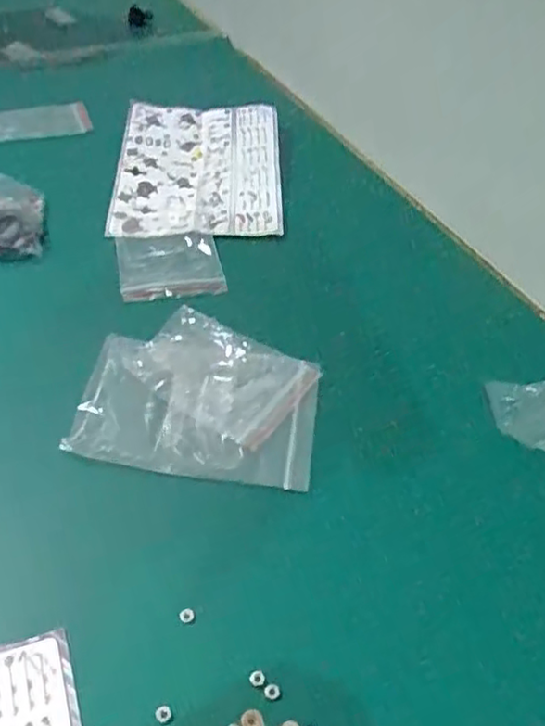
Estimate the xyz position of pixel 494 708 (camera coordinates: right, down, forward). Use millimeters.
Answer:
(157, 244, 450)

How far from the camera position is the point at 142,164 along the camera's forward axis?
68.2cm

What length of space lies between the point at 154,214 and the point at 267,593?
389 millimetres

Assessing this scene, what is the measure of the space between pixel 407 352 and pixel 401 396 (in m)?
0.039

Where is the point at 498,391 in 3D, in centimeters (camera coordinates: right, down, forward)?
(16.3, 2.1, 47.1)

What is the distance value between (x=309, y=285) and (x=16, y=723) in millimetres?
385

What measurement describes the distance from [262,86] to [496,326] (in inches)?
32.98

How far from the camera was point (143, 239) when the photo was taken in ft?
1.990

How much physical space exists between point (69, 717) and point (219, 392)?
0.224 m

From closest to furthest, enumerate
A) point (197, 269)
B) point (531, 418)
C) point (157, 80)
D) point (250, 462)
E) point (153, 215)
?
1. point (250, 462)
2. point (531, 418)
3. point (197, 269)
4. point (153, 215)
5. point (157, 80)

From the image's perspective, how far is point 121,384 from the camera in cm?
46.6

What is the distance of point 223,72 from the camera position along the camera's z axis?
1.156m

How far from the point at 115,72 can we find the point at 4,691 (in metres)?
0.933

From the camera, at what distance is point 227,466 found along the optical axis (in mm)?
418

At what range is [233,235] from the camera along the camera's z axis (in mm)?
618

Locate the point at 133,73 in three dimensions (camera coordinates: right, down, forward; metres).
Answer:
(-0.221, -0.456, 1.035)

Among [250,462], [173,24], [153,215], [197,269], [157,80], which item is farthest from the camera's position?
[157,80]

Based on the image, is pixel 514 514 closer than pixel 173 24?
Yes

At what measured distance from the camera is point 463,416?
1.566 feet

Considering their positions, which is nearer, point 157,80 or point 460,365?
point 460,365

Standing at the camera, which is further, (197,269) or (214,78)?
(214,78)

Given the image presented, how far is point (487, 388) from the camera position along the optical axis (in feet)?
1.553

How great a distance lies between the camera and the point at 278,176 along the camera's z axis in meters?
0.678
